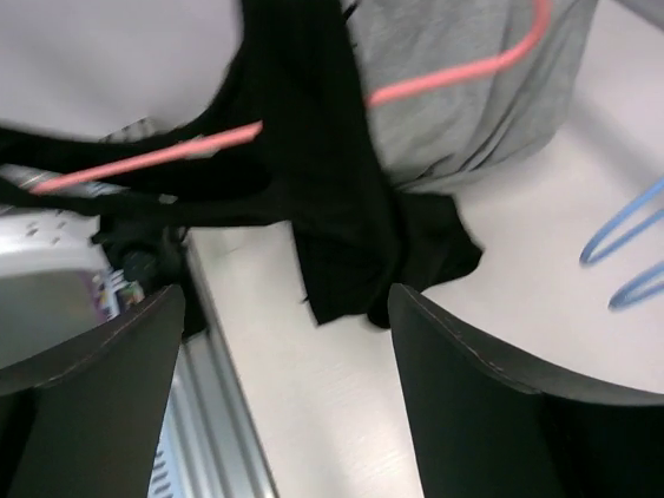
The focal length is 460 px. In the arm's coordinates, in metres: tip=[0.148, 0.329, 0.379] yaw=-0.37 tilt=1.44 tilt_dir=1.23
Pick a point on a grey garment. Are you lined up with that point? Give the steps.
Grey garment: pixel (440, 138)
Going straight down, the gripper lands at: (367, 451)
Gap right in the image ≈ 0.110 m
Gap up in the image ≈ 0.285 m
Image right, in the arm's axes = (cos(yaw), sin(yaw)) = (cos(-0.37), sin(-0.37)) = (0.932, -0.362)
Image up, in the arm's axes = (-sin(yaw), cos(yaw)) = (0.362, 0.932)
Move = gap right × image right + gap up × image up = 0.110 × (0.932, -0.362) + 0.285 × (0.362, 0.932) = (0.206, 0.226) m
Target = tip + move = (0.148, 0.329) + (0.206, 0.226) = (0.354, 0.555) m
Distance to move = √(0.206² + 0.226²) = 0.306 m
Lined up (within 0.02 m)? 0.306 ≥ 0.02, so no
